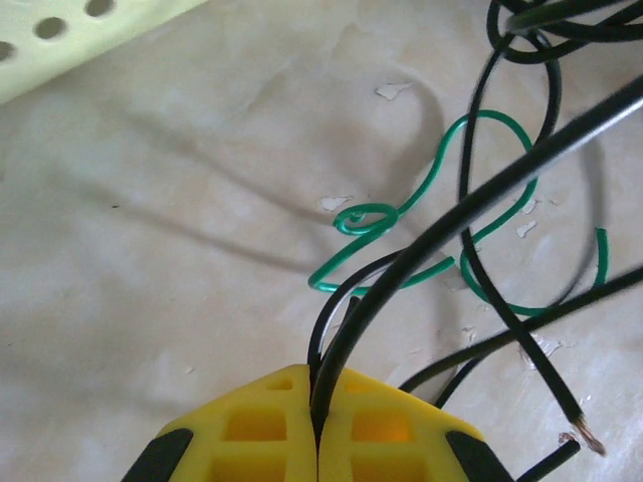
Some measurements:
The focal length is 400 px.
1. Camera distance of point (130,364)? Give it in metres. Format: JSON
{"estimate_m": 0.119}
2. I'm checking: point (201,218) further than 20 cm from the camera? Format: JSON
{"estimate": false}
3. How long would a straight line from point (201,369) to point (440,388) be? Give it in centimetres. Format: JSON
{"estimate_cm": 8.3}
